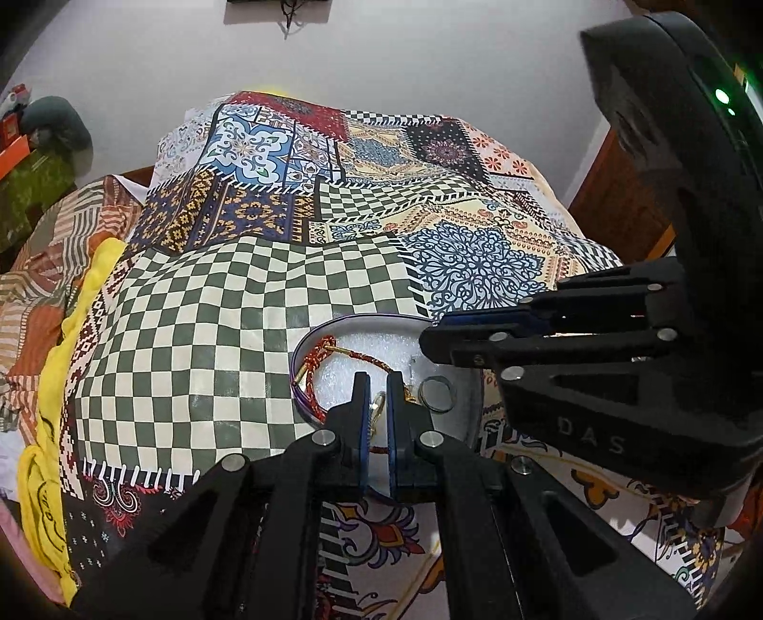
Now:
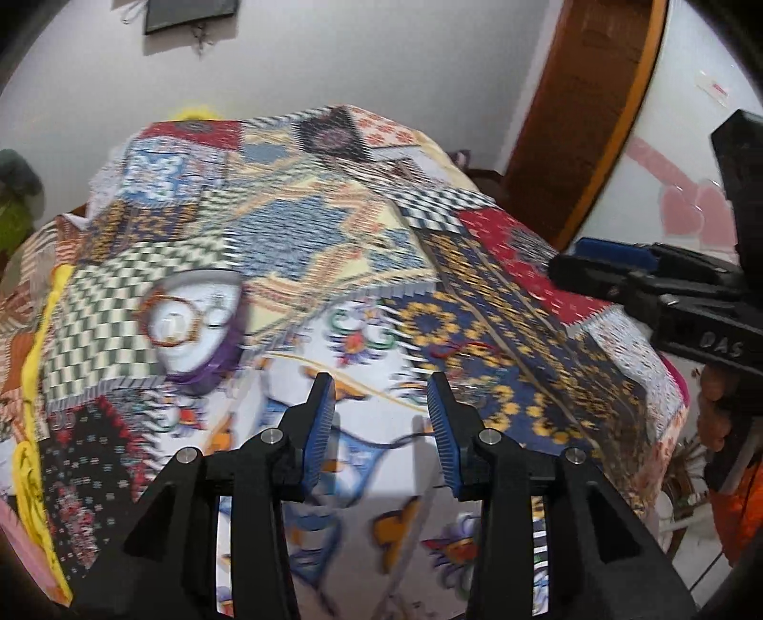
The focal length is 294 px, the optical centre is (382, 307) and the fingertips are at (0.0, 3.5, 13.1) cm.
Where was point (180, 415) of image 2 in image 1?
[374, 534]
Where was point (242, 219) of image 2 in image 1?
[412, 238]
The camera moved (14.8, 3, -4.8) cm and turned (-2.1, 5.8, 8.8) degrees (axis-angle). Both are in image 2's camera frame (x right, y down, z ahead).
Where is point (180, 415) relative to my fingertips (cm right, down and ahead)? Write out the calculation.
In image 1: (374, 534)
Lens distortion: too large to triangulate
Depth by eye ≈ 16.5 cm
Right of the camera ≈ -14.7 cm
Down from the camera ≈ 7.8 cm
From the fingertips = (right, down, depth) − fingertips = (-14.7, 7.8, 16.5) − (0.0, 3.5, 13.1) = (-14.7, 4.3, 3.4) cm
Between the fingers? no
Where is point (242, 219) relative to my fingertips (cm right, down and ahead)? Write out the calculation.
In image 1: (412, 238)
Lens distortion: too large to triangulate
Depth by eye ≈ 29.0 cm
Right of the camera ≈ -15.6 cm
Down from the camera ≈ -9.8 cm
From the fingertips = (right, down, depth) − fingertips = (-15.6, -9.8, 29.0) − (0.0, 3.5, 13.1) = (-15.6, -13.3, 15.9) cm
Between the fingers? no
